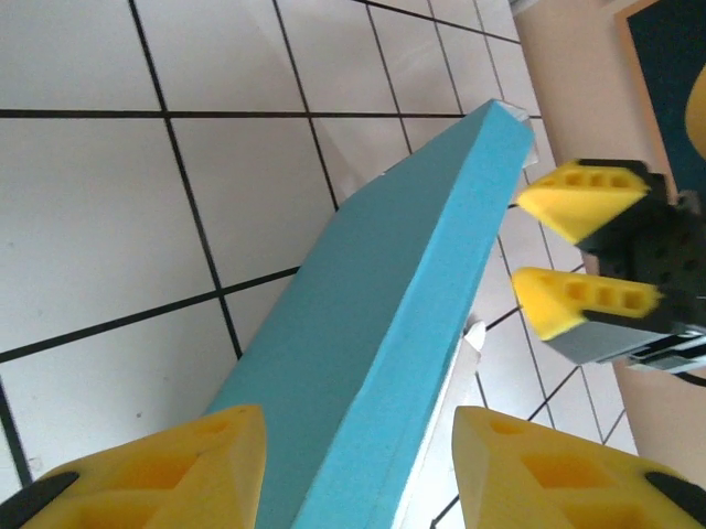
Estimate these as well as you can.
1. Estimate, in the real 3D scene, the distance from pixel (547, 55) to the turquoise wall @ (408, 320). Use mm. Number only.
588
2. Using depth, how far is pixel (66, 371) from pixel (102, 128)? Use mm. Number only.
115
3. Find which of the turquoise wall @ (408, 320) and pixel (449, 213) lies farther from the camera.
pixel (449, 213)
